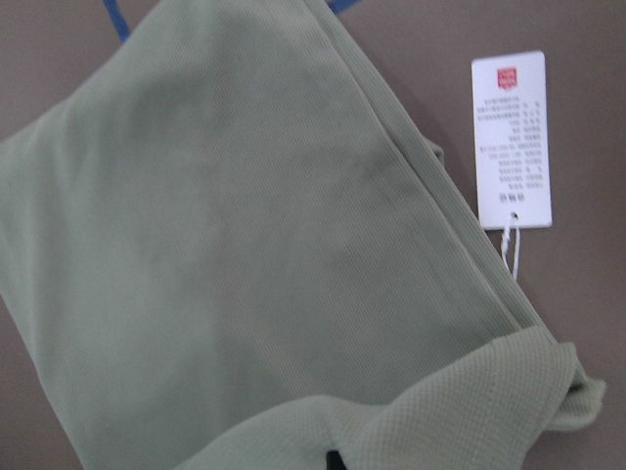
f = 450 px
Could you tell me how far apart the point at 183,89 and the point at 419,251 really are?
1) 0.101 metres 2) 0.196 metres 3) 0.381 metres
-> 2)
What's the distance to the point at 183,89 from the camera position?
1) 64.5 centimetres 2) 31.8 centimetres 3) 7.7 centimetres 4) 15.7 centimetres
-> 2)
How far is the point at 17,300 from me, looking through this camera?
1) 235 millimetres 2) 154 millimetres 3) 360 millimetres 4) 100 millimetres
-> 3)
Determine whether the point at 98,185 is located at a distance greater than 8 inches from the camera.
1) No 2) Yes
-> 2)
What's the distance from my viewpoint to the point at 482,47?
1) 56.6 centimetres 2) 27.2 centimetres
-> 2)
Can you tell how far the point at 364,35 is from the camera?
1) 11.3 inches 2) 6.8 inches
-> 1)
